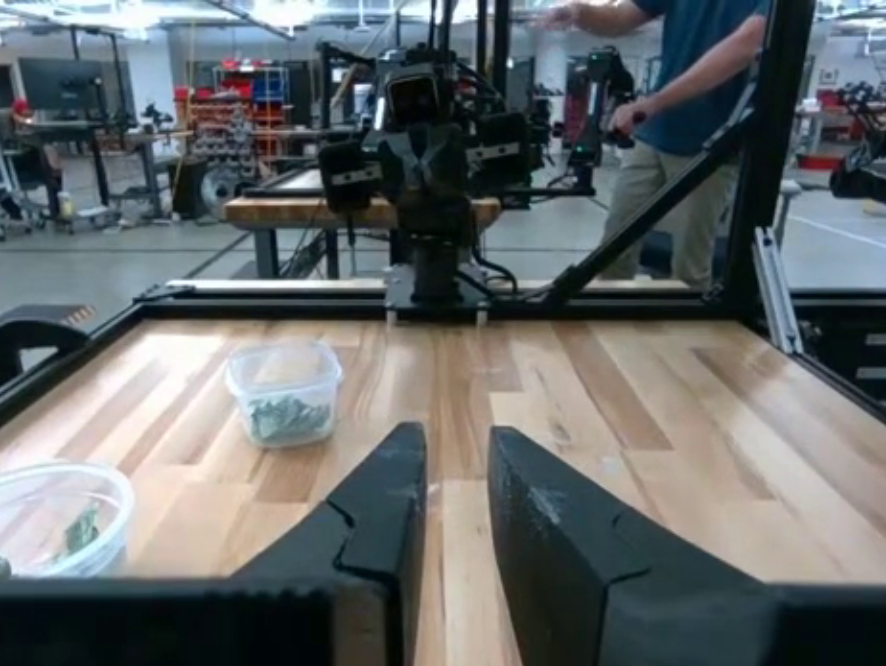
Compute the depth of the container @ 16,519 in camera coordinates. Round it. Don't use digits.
thirty-seven centimetres
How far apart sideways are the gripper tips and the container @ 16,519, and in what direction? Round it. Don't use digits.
twenty-four centimetres to the left
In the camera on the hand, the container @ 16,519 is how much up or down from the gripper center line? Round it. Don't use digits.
sixteen centimetres down
